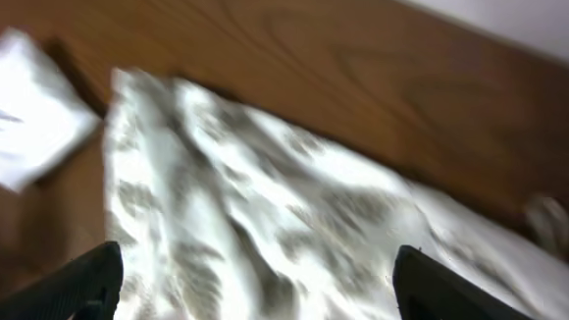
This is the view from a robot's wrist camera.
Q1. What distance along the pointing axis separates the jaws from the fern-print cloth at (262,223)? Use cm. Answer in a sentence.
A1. The fern-print cloth is 19.9 centimeters ahead.

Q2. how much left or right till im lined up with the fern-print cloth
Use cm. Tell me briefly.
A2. Approximately 0.3 centimeters right.

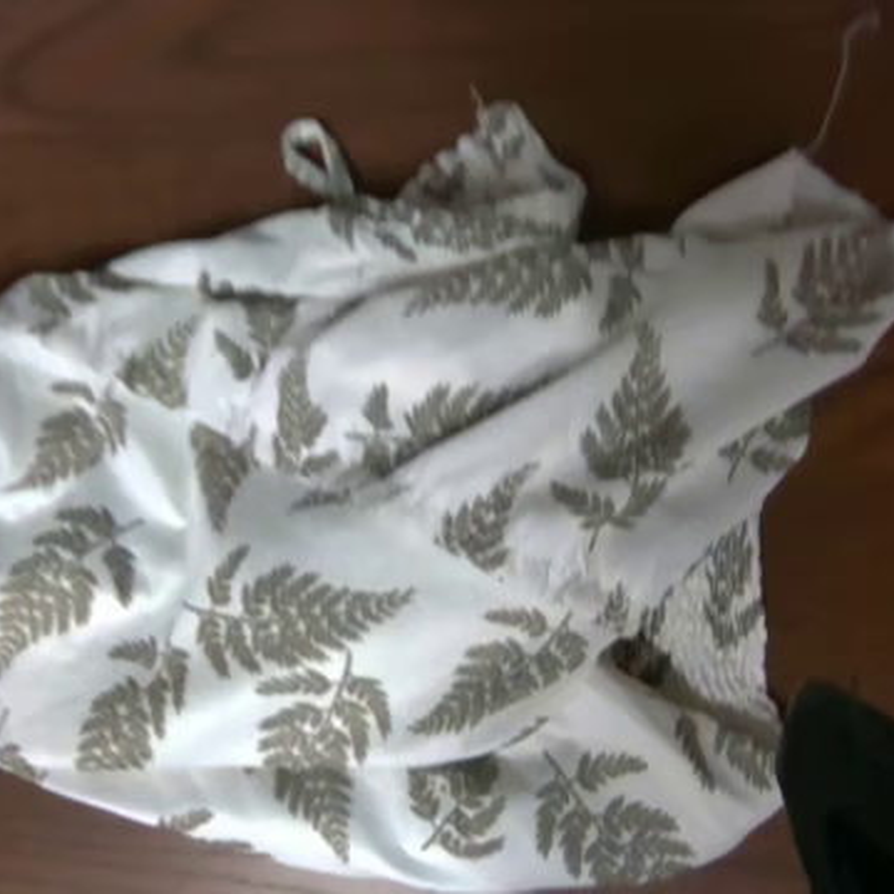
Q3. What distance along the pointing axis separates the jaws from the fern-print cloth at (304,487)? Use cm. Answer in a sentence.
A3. The fern-print cloth is 24.8 centimeters ahead.

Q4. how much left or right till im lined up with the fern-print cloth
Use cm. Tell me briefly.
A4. Approximately 3.7 centimeters left.

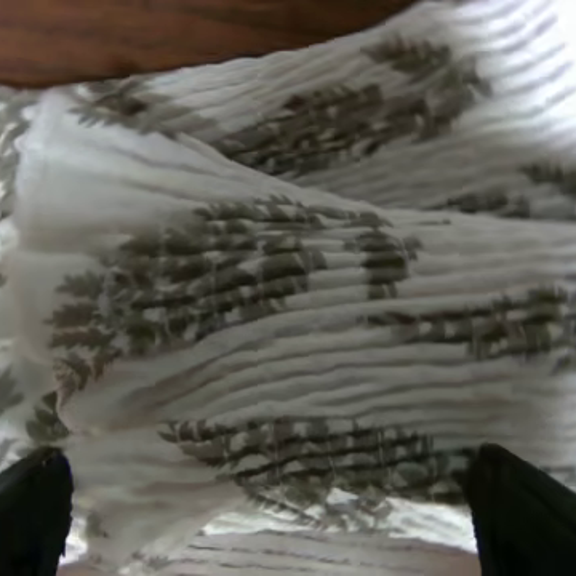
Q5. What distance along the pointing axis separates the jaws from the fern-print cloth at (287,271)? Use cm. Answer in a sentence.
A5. The fern-print cloth is 1.9 centimeters ahead.

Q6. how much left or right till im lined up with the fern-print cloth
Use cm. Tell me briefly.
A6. Approximately 0.6 centimeters right.

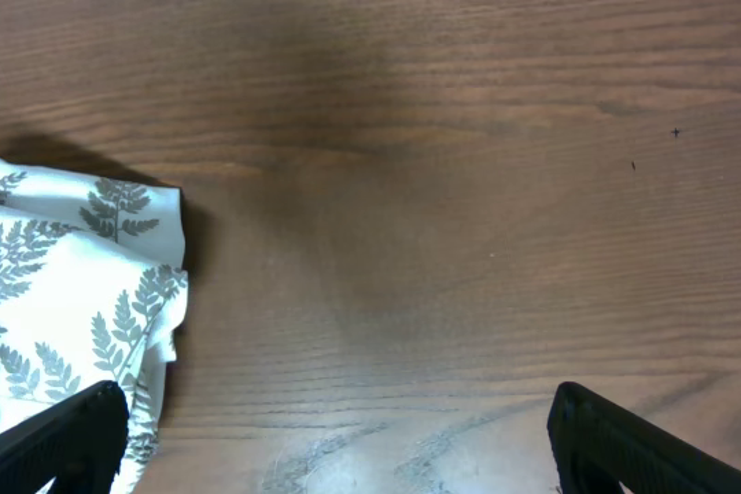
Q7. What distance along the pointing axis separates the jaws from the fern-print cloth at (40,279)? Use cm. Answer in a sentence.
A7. The fern-print cloth is 11.2 centimeters ahead.

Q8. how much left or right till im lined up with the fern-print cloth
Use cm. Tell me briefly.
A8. Approximately 13.9 centimeters left.

